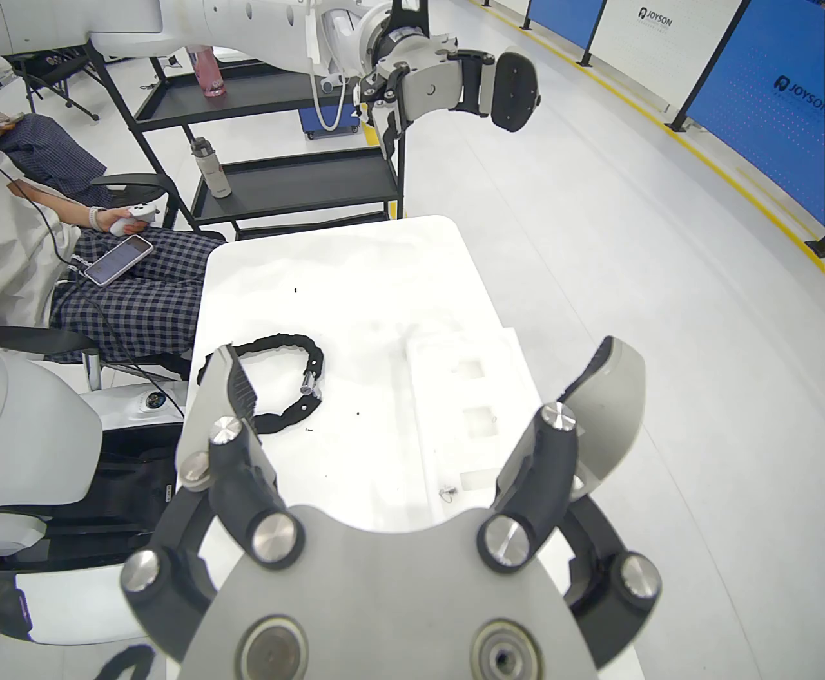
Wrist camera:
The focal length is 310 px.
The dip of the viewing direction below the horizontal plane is 62°.
